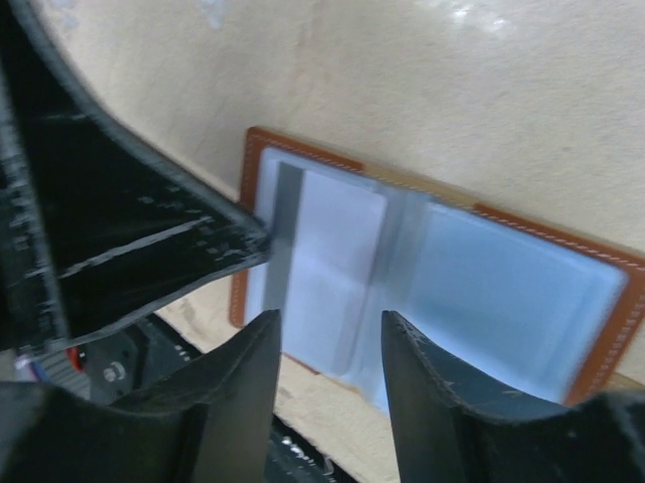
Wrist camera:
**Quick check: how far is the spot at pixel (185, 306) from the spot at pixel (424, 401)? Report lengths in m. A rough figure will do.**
0.20 m.

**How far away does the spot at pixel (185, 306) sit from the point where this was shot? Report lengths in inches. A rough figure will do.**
10 in.

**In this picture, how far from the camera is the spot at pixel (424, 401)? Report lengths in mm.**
74 mm.

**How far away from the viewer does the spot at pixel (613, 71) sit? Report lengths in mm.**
118 mm.

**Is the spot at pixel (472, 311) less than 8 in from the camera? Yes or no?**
Yes.

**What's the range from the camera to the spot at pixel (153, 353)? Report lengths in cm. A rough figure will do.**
28 cm.

